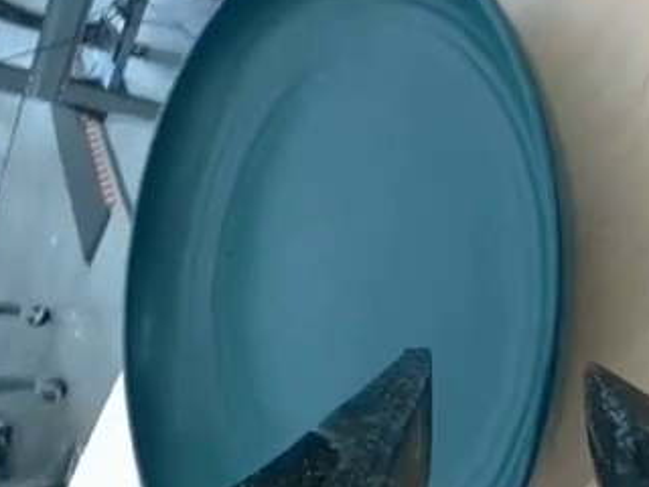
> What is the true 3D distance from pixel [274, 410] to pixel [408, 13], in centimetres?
~12.7 centimetres
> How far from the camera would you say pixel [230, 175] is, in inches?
~9.8 inches
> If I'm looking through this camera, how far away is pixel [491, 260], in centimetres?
~14.9 centimetres
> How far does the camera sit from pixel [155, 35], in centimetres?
~258.4 centimetres
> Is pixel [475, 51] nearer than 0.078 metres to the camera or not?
no
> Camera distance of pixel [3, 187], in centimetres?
~452.7 centimetres
